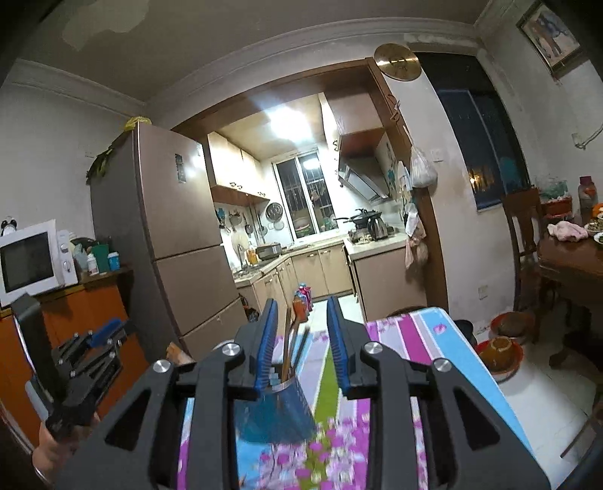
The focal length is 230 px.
The depth of the holder seen at <275, 411> is 27.9 centimeters.
Of the spot at <331, 98> and the spot at <254, 380>, the camera is closer to the spot at <254, 380>.
The picture puts the spot at <365, 228> at a depth of 217.6 centimeters.
The range from the camera to the spot at <354, 387> is 6.5 centimeters.
The picture puts the spot at <155, 111> at a depth of 147.5 centimeters.
Comparing how far the spot at <321, 361> and the spot at <226, 217> are from the camera, the nearer is the spot at <321, 361>.
